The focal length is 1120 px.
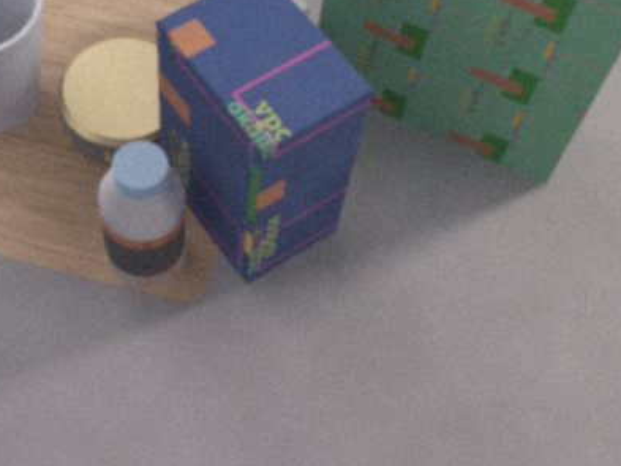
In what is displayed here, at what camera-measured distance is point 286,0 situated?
0.596 meters

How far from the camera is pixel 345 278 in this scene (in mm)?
697

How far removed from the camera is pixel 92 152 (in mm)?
701

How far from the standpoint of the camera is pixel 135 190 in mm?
593

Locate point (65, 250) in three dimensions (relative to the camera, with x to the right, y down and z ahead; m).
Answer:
(-0.152, 0.011, 0.686)

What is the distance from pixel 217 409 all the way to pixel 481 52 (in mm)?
258

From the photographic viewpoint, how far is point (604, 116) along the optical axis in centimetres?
77.3

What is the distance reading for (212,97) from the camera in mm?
569

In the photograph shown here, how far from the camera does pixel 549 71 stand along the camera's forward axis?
654mm

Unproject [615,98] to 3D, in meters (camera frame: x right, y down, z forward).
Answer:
(0.205, -0.091, 0.781)

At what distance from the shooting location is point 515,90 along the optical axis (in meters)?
0.680

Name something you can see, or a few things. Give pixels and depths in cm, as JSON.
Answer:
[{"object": "box", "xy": [258, 120], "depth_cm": 55.9}]
